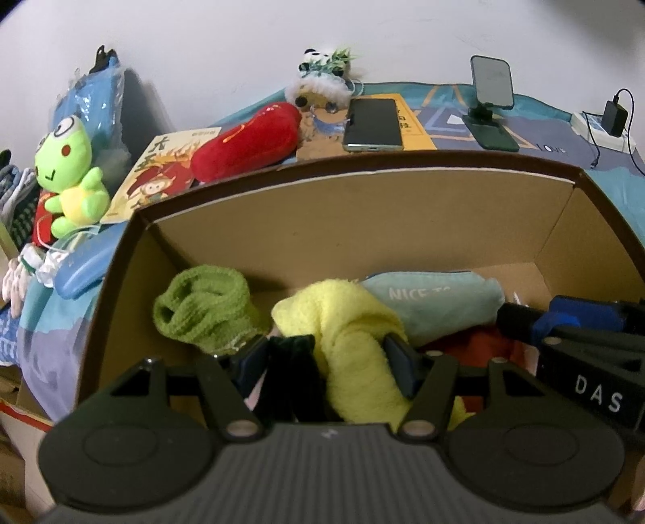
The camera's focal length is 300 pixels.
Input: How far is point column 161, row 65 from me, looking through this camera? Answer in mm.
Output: 388 mm
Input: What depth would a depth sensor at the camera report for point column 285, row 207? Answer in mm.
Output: 182 mm
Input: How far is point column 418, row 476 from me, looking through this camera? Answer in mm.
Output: 43 mm
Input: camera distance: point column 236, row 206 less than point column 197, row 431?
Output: no
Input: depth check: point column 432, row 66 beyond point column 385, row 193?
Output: yes
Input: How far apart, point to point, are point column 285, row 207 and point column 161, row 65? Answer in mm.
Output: 483 mm
